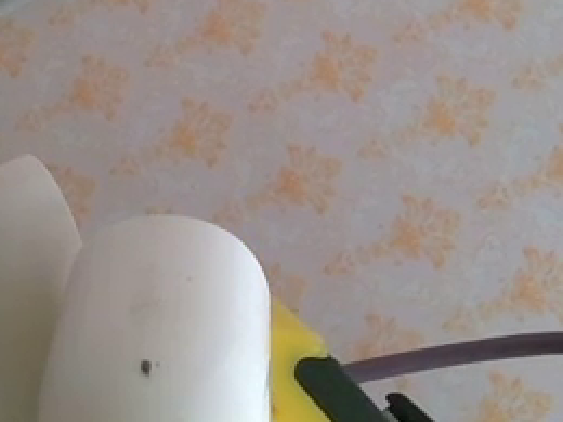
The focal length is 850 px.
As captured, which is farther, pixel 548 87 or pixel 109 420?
pixel 548 87

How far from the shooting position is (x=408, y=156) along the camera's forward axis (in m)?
0.664

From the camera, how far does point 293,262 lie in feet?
2.177

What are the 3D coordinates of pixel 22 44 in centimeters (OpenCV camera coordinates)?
(-22.1, -14.3, 70.2)

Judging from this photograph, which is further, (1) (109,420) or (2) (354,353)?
(2) (354,353)

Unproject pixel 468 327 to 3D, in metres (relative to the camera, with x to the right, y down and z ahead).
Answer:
(0.133, 0.084, 0.647)

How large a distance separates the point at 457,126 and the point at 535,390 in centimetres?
19.8

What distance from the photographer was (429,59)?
671mm

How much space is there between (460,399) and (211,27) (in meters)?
0.342

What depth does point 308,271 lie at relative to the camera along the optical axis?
662 mm

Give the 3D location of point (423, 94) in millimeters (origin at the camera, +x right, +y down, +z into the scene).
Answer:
(105, -89, 668)

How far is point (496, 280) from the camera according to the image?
25.57 inches

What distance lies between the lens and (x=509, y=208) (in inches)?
25.76

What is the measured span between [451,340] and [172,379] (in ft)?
1.958

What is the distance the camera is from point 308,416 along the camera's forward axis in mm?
117

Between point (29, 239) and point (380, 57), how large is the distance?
1.939 feet

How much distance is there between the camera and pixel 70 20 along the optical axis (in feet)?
2.297

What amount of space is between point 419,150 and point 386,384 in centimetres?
17.6

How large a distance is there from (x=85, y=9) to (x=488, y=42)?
1.058 ft

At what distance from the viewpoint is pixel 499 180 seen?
0.657 m
